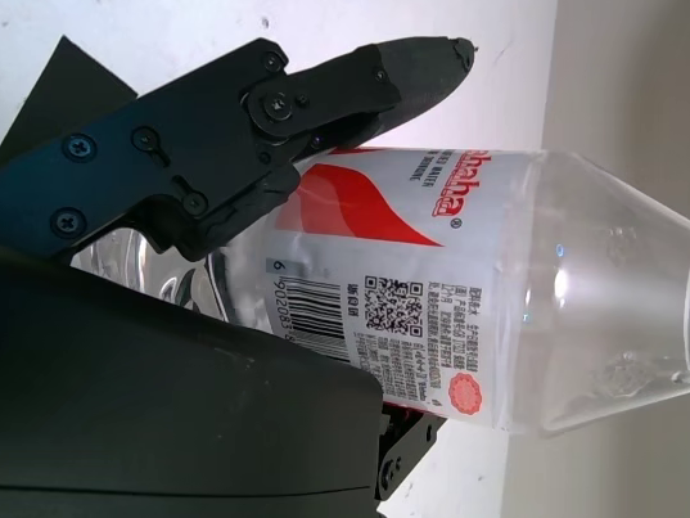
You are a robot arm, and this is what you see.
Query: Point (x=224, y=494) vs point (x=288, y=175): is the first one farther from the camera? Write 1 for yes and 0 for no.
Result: 0
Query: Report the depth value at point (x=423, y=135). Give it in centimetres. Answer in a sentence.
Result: The depth at point (x=423, y=135) is 39.0 centimetres.
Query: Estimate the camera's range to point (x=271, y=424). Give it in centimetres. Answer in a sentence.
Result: Point (x=271, y=424) appears at a camera distance of 7.2 centimetres.
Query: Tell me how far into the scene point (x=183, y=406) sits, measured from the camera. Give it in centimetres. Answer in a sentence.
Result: The depth of point (x=183, y=406) is 6.1 centimetres.
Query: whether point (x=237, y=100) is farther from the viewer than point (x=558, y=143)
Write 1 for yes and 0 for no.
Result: 0
